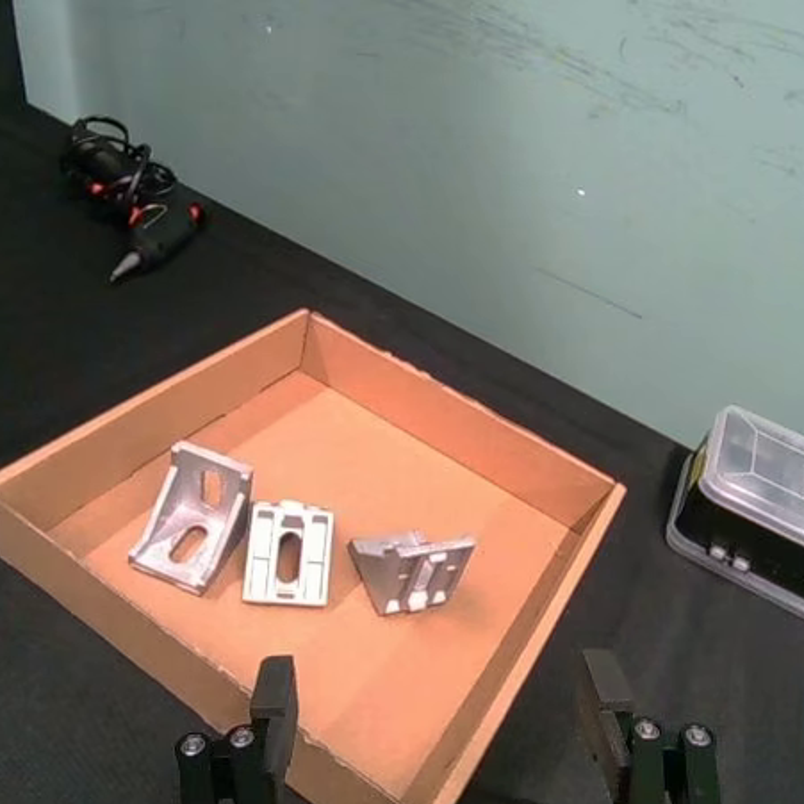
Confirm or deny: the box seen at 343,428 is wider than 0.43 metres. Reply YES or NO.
NO
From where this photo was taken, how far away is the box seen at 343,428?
39 centimetres
